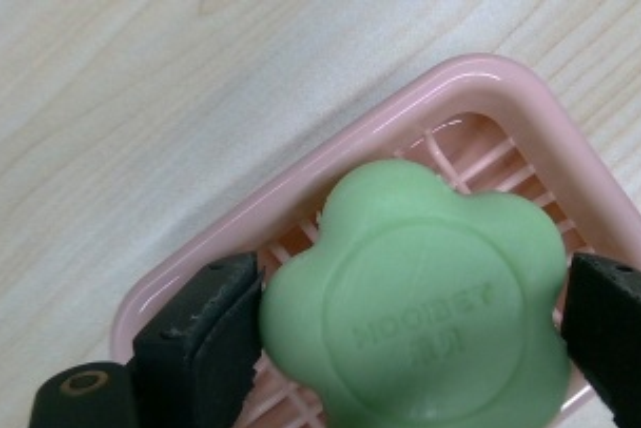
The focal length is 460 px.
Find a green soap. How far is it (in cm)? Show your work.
Location: (408, 327)
Edge pixels: (262, 325), (551, 314)
Apparent span = √((551 − 262)² + (325 − 314)²) = 289 px
True span ≈ 5.0 cm
Distance = focal length × true span ÷ apparent span = 460 × 5.0 ÷ 289 = 8.0 cm
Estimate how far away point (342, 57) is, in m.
0.14
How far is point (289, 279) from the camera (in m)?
0.08
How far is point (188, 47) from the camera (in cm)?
13.7
